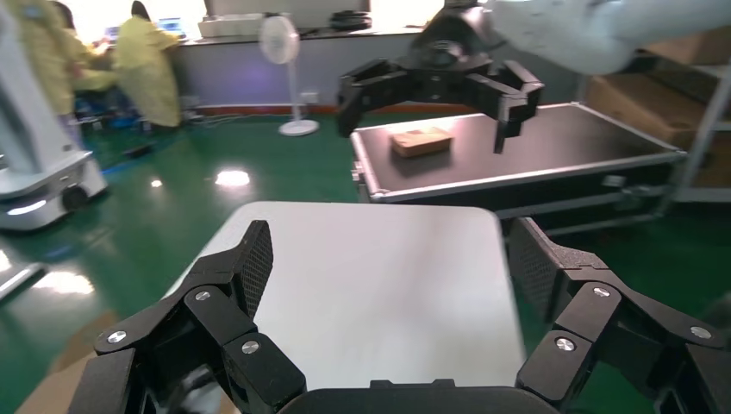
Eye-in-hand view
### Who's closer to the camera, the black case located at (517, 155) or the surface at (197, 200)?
The black case located at (517, 155).

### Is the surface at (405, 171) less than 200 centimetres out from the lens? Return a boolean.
True

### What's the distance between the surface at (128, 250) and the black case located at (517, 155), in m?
2.008 metres.

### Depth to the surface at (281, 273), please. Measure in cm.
67.3 centimetres.

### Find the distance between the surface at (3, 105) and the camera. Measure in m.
2.003 metres.

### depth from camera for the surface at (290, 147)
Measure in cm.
309.8 centimetres.

